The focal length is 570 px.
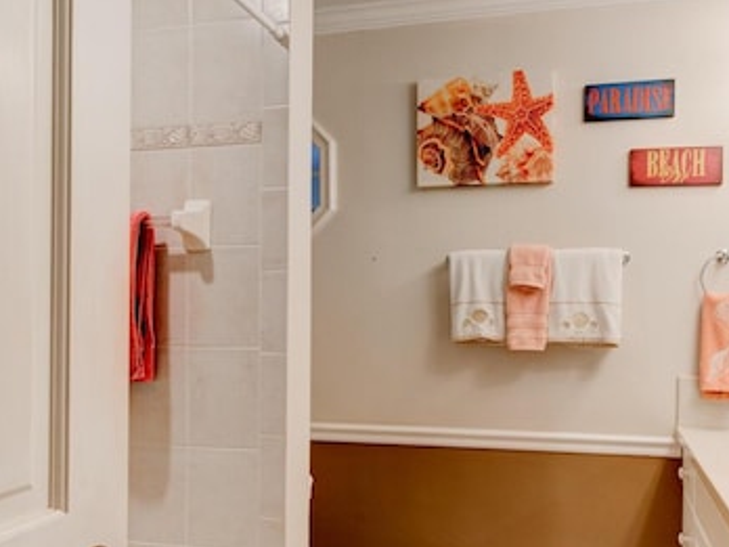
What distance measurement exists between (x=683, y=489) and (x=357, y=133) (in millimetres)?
1794

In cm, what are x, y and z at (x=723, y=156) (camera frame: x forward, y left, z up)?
(183, -127, 42)

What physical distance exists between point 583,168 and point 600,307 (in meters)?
0.52

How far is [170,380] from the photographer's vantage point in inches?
61.7

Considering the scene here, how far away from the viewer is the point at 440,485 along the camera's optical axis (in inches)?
83.7

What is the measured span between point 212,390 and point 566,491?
4.19ft

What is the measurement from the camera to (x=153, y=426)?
1578 millimetres

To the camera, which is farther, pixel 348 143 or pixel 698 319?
pixel 348 143

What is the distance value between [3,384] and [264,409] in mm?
872

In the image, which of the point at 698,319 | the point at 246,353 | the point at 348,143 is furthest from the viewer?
the point at 348,143

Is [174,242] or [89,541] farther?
[174,242]

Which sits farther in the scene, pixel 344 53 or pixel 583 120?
pixel 344 53

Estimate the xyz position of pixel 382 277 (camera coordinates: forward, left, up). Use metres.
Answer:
(2.28, -0.09, -0.02)

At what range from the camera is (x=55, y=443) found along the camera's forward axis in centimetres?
67

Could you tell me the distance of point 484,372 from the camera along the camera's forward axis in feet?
6.89

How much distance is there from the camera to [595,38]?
2.03 meters

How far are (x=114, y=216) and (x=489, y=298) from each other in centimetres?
150

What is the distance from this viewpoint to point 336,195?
2.35 m

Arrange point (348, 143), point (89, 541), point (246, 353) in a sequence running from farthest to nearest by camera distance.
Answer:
point (348, 143)
point (246, 353)
point (89, 541)

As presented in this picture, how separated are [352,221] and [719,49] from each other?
1.49 m

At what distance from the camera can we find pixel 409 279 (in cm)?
224

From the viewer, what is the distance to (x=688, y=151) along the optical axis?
1.87 meters

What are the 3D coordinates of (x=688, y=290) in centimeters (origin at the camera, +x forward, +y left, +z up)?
(185, -115, -6)
